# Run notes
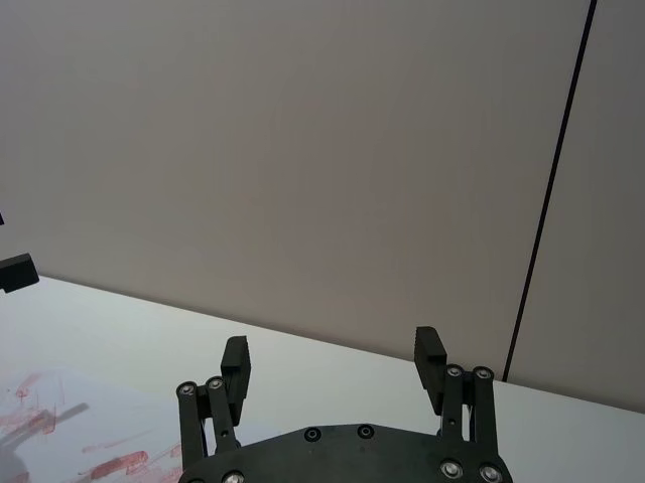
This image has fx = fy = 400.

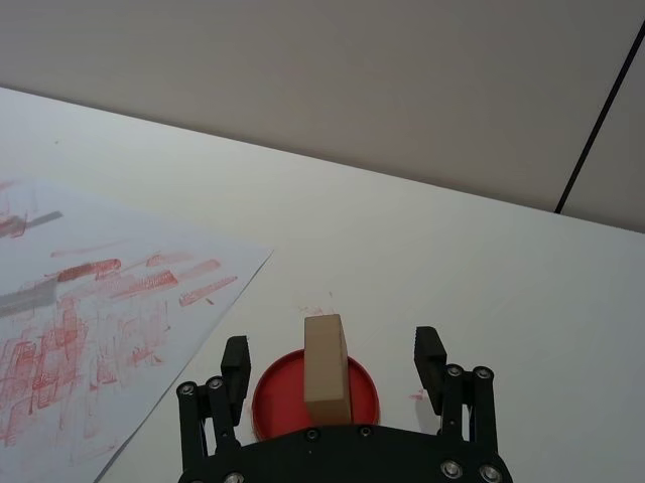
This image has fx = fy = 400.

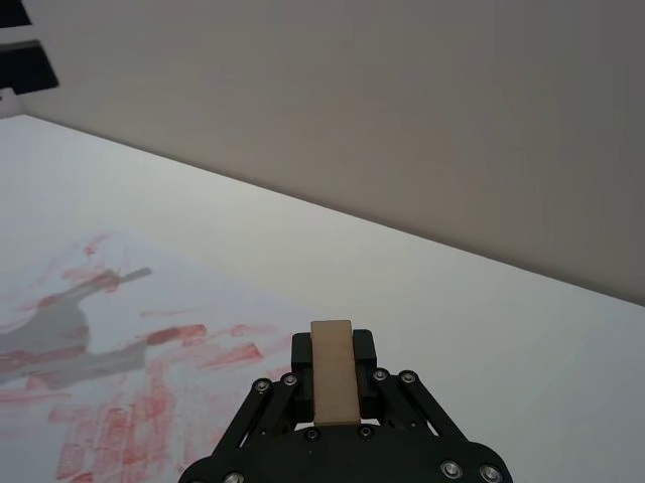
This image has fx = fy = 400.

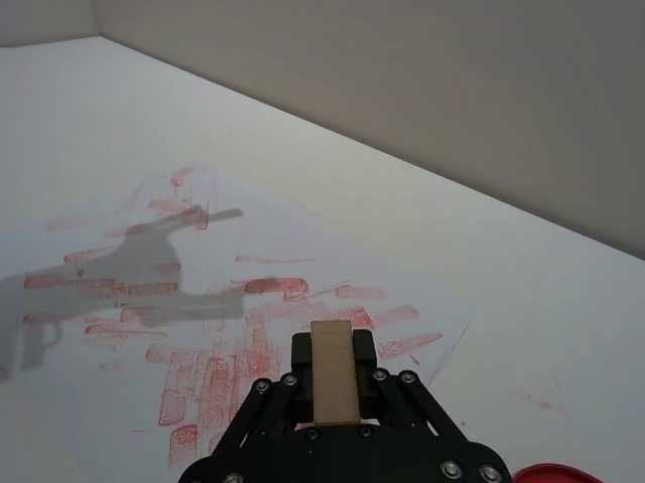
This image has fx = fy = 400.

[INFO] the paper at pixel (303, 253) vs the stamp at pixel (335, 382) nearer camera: stamp
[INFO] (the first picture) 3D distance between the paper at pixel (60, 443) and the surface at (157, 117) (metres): 0.358
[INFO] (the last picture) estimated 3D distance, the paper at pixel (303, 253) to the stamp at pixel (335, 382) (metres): 0.153
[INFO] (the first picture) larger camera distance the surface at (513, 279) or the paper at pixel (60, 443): surface at (513, 279)
